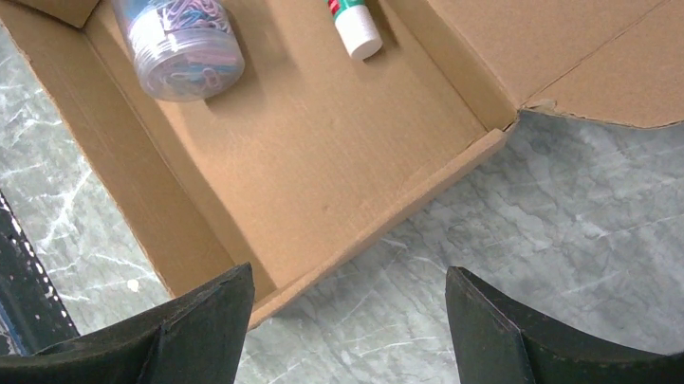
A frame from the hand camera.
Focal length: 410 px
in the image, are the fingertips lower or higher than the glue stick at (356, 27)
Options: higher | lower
lower
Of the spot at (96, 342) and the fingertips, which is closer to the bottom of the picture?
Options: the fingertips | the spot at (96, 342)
the spot at (96, 342)
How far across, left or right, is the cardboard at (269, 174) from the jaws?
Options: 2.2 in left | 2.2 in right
2.2 in left
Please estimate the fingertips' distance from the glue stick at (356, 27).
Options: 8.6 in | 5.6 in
5.6 in
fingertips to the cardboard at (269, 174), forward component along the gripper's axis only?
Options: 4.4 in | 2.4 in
4.4 in
